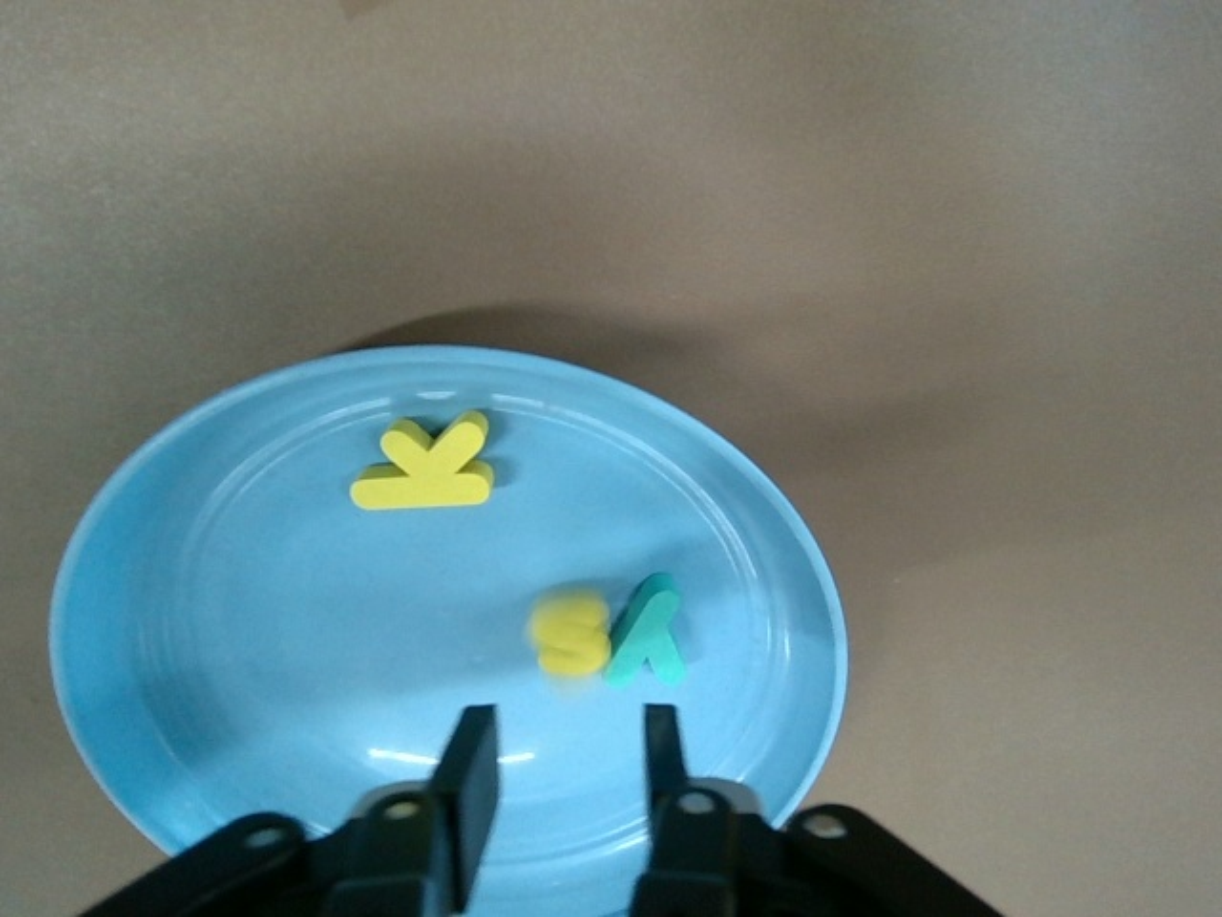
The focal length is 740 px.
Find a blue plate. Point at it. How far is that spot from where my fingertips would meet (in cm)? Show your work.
Where the fingertips would meet: pixel (570, 746), depth: about 16.4 cm
Blue plate: pixel (270, 644), depth: about 20.2 cm
Forward = object depth - fingertip depth = 20.2 - 16.4 = 3.8 cm
Right of the fingertips: about -8.5 cm
Down from the fingertips: about -1.3 cm
Total distance = sqrt(forward^2 + right^2 + down^2) = sqrt(3.8^2 + (-8.5)^2 + (-1.3)^2) = 9.4 cm
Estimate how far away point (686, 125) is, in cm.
15.5
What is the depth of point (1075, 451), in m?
0.20
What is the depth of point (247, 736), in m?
0.21
